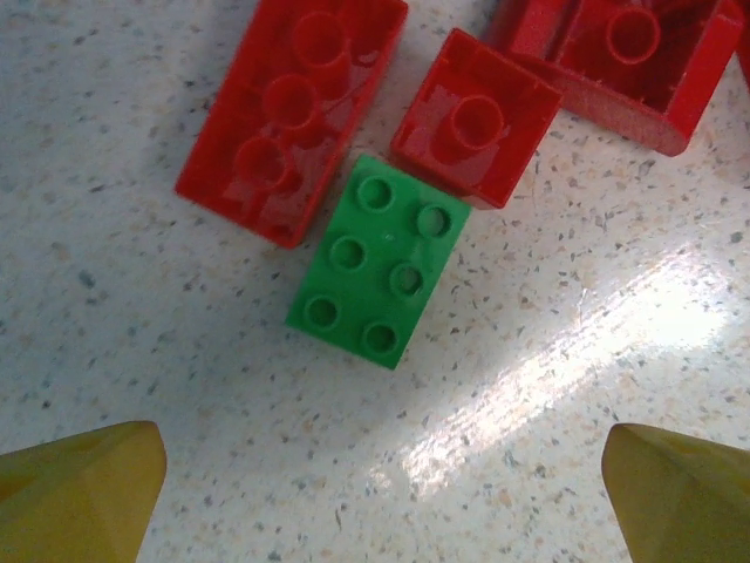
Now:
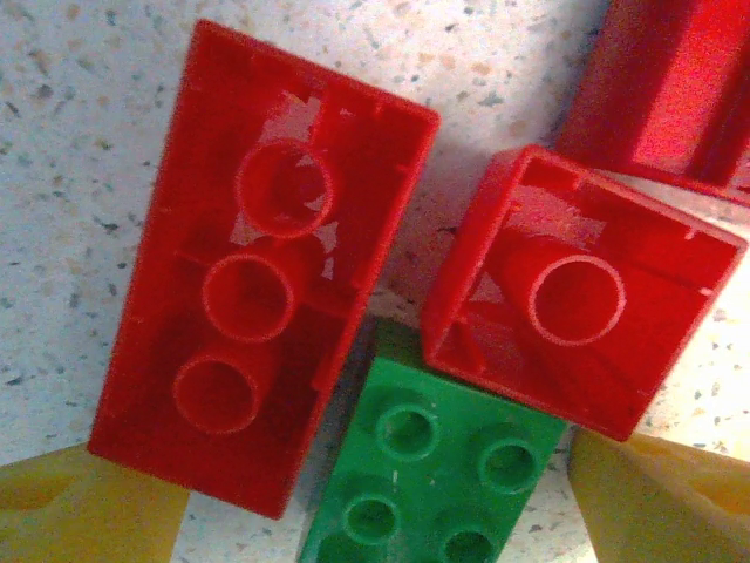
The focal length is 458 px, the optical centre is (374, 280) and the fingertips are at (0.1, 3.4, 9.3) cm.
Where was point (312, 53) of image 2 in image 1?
out of view
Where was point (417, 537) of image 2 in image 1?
[376, 270]
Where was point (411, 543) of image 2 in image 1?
[372, 273]
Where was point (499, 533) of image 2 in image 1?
[429, 274]
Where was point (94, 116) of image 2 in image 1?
[191, 9]
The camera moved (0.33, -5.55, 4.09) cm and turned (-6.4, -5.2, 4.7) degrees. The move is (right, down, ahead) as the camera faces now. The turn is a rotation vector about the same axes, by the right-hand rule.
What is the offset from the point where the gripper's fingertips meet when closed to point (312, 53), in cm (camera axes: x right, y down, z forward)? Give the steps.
Same point in image 1: out of view, so can't triangulate
Estimated depth ≈ 7.6 cm
Right of the camera = (x − centre x) × depth ÷ focal length = (312 − 374) × 7.6 ÷ 458 = -1.0 cm
Down from the camera = (y − centre y) × depth ÷ focal length = (53 − 280) × 7.6 ÷ 458 = -3.8 cm
From the fingertips = (right, down, depth) − fingertips = (-1.0, -3.8, 7.6) − (0.1, 3.4, 9.3) = (-1.1, -7.2, -1.7) cm
Between the fingers? no
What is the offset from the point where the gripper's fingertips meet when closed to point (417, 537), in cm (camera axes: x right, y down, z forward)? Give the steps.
Same point in image 1: (376, 270)
Lens distortion: small
Without the rotation = (376, 270) rotated by (6.4, 5.2, -4.7) degrees = (415, 216)
Shift in y = 216 − 537 = -321 px
Pixels from centre = 216 − 280 = -64 px
Depth = (focal length × move down − pixels from centre × move ahead) ÷ shift = (458 × (-5.55) − (-64) × 4.09) ÷ (-321) = (-2541.9 − (-261.76)) ÷ (-321) = -2280.14 ÷ (-321) = 7.1 cm
Right of the camera = (x − centre x) × depth ÷ focal length = (417 − 374) × 7.1 ÷ 458 = 0.7 cm
Down from the camera = (y − centre y) × depth ÷ focal length = (537 − 280) × 7.1 ÷ 458 = 4.0 cm
From the fingertips = (right, down, depth) − fingertips = (0.7, 4.0, 7.1) − (0.1, 3.4, 9.3) = (0.6, 0.6, -2.2) cm
Between the fingers? yes
